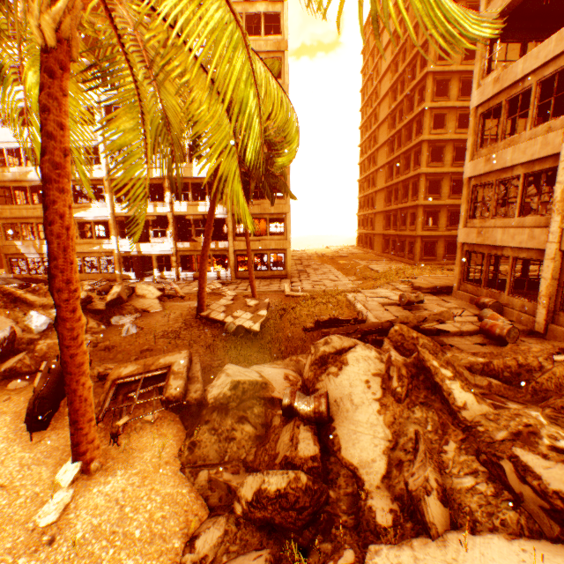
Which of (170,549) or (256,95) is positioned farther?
(170,549)

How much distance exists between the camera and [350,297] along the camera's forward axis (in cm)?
1430

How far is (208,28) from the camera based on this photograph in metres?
2.27

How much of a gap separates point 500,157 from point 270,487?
13.8 metres

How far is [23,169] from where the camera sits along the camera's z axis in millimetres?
23422

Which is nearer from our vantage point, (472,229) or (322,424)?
(322,424)

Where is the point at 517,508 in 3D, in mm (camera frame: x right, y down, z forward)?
(2692, 2582, 3221)

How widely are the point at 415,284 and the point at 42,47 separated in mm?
16078

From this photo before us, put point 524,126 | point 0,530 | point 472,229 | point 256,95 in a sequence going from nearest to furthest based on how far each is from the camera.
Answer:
point 256,95, point 0,530, point 472,229, point 524,126

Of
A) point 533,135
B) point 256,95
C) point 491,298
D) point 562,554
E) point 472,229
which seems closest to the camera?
point 256,95

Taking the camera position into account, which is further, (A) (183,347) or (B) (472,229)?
(B) (472,229)

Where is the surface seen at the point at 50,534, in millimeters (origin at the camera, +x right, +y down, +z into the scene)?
(-3174, 3464, 3869)

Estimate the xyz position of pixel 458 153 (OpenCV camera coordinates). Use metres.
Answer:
(19.04, -13.82, 30.39)

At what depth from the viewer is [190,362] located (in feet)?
22.6

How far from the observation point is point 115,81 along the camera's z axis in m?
3.72

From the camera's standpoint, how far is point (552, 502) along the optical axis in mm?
2846

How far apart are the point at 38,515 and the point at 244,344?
7.66 metres

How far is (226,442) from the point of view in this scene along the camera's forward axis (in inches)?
213

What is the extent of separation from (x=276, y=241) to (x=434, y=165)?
18.3 meters

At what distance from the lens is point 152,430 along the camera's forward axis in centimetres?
608

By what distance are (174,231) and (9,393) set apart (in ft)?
61.2

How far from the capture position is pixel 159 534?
4016mm

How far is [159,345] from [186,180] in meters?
17.2
